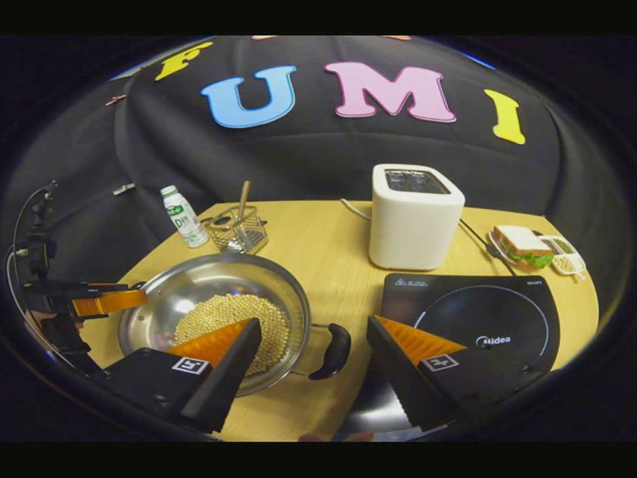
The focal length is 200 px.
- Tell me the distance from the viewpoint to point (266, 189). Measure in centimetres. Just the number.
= 79.6
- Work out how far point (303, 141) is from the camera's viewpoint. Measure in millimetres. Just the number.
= 615
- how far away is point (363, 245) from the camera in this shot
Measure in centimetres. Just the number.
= 39.4
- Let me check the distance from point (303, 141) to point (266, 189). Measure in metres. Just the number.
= 0.289
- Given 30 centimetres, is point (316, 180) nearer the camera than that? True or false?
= False
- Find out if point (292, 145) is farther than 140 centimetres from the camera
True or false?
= False
